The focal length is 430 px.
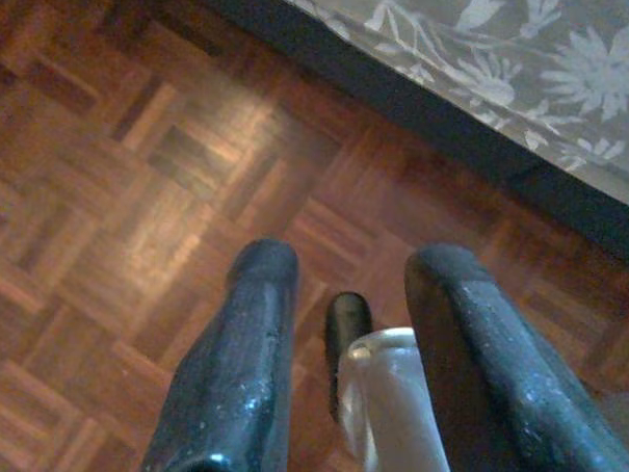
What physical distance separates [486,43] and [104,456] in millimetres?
745

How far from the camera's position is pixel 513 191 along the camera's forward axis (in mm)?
660

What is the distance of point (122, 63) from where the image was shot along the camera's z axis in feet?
2.24

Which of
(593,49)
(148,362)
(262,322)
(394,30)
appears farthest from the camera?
(148,362)

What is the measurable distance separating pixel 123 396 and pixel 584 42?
2.358ft

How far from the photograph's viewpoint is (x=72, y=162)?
26.39 inches

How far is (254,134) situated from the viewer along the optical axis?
0.68 m

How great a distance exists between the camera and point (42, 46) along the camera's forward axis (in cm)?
68.4

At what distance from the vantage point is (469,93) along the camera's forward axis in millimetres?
422

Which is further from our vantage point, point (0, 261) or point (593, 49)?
point (0, 261)

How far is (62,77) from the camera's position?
681mm

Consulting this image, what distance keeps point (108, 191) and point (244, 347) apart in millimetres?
689

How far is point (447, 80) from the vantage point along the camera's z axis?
0.42 m

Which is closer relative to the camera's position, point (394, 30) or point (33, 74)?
point (394, 30)

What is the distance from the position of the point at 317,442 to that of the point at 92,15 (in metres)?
0.78

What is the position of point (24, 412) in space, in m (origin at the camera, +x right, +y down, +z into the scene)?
(-0.444, 0.270, 0.641)

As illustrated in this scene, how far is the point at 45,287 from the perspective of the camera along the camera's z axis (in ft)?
2.15

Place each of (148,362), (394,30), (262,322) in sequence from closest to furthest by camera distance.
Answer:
1. (262,322)
2. (394,30)
3. (148,362)

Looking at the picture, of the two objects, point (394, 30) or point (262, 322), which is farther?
point (394, 30)

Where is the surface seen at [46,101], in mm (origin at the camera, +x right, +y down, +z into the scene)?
(-433, -217, 678)

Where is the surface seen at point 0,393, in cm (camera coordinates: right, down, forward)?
(-48.1, 24.1, 64.3)

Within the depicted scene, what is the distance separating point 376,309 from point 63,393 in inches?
19.67

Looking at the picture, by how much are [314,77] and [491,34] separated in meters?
0.37
